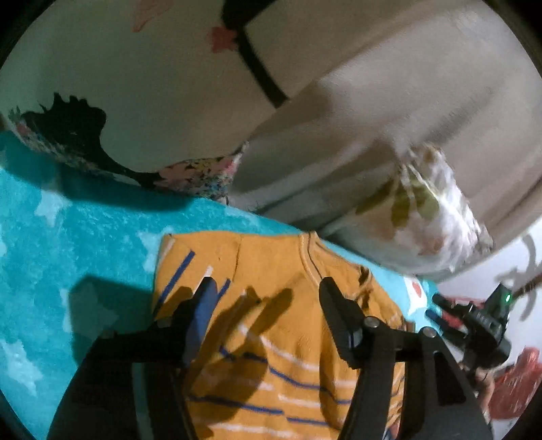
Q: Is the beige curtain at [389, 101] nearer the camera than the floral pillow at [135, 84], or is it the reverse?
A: It looks like the floral pillow is nearer.
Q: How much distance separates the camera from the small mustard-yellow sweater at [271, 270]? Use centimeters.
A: Depth: 21.7 cm.
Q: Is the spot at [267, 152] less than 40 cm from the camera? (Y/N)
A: Y
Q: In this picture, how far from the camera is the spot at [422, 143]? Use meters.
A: Close to 0.165 m.
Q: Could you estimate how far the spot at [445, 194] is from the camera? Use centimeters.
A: Around 19.5 cm.
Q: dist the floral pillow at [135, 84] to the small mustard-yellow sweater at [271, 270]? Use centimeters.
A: roughly 20.0 cm
